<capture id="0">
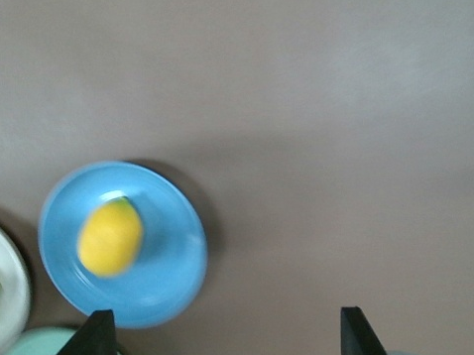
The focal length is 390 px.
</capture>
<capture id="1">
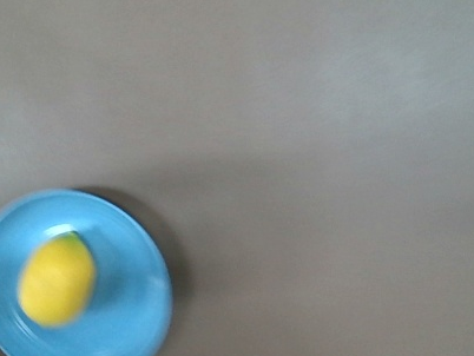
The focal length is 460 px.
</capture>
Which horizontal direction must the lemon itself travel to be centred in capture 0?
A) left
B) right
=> B
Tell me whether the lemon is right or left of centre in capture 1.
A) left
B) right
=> A
